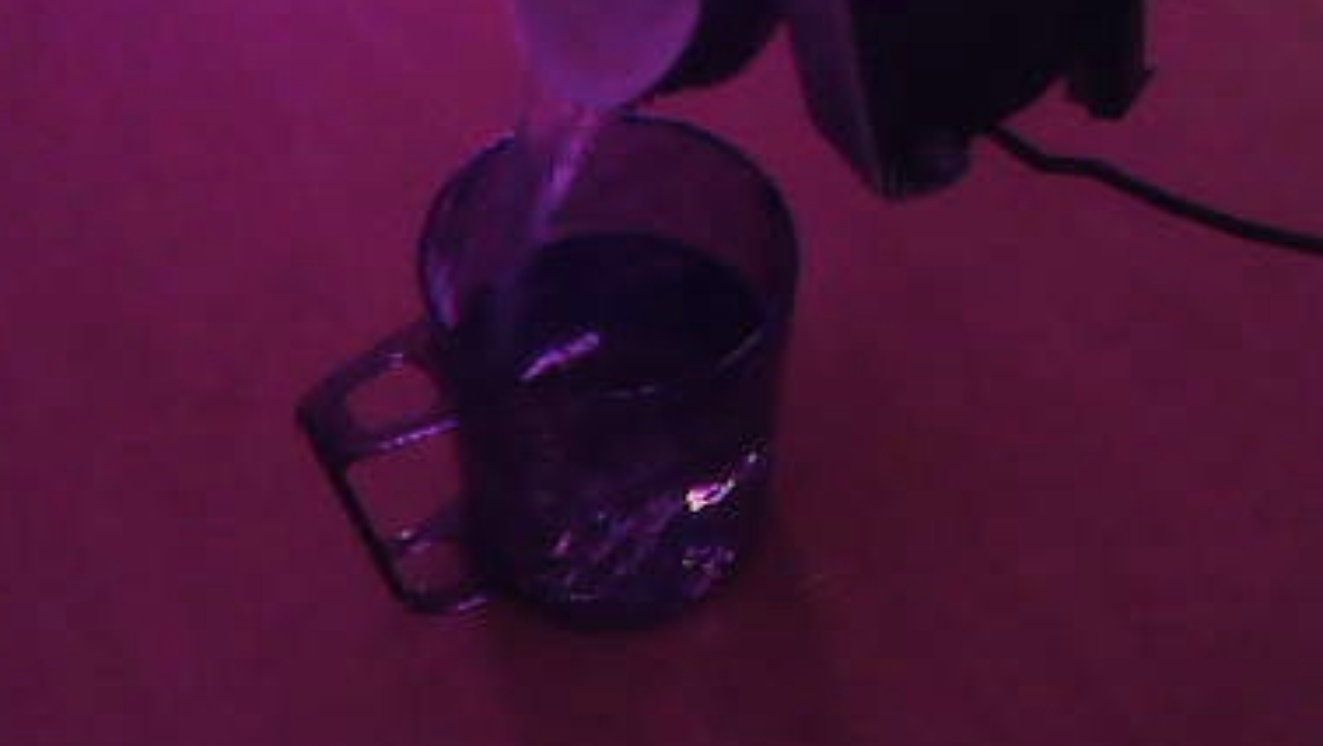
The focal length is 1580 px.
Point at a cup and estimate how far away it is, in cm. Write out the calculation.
Position in the image: (596, 341)
Edge pixels: (514, 598), (569, 174)
Size in the image = sqrt((569 - 514)**2 + (598 - 174)**2) = 428 px
Real size ~ 9.8 cm
Distance from the camera = focal length * real size / size in the image = 1580 * 9.8 / 428 = 36.2 cm
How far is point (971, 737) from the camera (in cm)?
36.0
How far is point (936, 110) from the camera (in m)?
0.280
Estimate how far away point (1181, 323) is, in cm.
44.3
